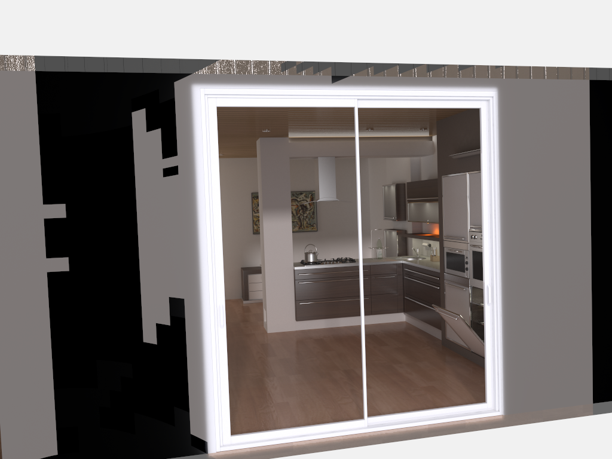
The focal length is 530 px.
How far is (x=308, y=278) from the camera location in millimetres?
7382

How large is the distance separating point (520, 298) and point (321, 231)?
640cm

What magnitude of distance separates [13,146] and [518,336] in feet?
13.1

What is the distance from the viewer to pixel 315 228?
10459mm

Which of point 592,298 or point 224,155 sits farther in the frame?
point 224,155

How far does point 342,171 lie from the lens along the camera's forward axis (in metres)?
10.5

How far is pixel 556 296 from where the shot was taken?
4.36 metres

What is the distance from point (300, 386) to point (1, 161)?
10.6 feet

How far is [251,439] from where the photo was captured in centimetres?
390

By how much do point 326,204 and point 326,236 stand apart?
0.63 m

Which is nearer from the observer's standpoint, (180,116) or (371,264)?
(180,116)

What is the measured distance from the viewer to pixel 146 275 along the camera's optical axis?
367 centimetres

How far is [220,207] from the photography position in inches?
149

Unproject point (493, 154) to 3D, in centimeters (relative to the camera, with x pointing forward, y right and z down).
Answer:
(421, 149, -60)

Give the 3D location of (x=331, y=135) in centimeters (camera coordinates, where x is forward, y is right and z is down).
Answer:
(728, 36, -129)

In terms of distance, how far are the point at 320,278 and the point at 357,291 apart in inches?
22.7

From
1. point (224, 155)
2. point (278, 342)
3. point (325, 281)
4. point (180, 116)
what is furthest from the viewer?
point (224, 155)

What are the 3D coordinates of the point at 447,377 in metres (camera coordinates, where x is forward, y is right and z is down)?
(5.26, 1.40, 1.47)

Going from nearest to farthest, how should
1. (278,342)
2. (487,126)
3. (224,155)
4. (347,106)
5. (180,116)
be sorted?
1. (180,116)
2. (347,106)
3. (487,126)
4. (278,342)
5. (224,155)

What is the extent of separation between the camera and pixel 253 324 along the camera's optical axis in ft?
26.1

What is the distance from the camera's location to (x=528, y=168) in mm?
4258

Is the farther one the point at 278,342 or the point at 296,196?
the point at 296,196

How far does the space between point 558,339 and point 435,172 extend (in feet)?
12.5
